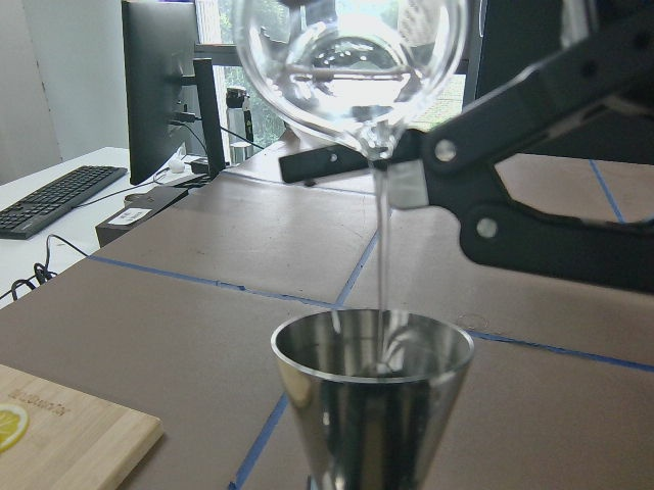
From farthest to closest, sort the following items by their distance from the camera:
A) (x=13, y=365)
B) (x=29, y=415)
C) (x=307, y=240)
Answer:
(x=307, y=240) → (x=13, y=365) → (x=29, y=415)

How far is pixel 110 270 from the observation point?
27.05 inches

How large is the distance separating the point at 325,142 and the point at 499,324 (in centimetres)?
46.1

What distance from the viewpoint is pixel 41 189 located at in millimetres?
1214

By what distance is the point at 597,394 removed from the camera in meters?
0.473

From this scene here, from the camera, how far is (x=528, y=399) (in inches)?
18.40

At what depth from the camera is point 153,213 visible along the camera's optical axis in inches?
37.55

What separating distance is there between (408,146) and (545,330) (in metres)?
0.487

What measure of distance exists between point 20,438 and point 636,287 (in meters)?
0.462

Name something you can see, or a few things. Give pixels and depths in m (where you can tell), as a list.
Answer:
- jigger (373, 407)
- cup (348, 60): 0.161 m
- thin clear stream (383, 255)

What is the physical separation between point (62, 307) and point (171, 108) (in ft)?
1.887

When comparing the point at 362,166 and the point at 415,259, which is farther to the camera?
the point at 415,259

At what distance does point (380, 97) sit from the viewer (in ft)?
0.527

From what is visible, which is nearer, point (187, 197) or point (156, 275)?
point (156, 275)

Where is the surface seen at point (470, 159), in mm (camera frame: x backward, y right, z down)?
(-142, 43, -26)

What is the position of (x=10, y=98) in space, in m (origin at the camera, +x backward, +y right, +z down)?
(-2.051, -1.375, -0.649)

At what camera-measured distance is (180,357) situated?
1.705 ft

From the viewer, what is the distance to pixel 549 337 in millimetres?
554
